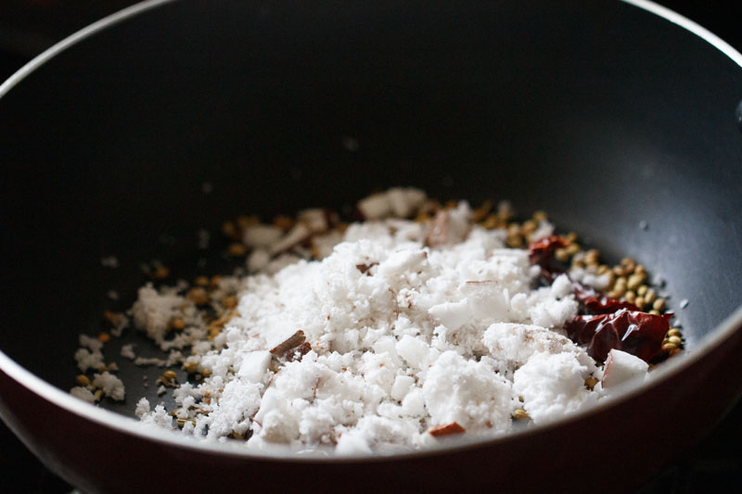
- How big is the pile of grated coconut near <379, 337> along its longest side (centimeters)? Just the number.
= 16.9
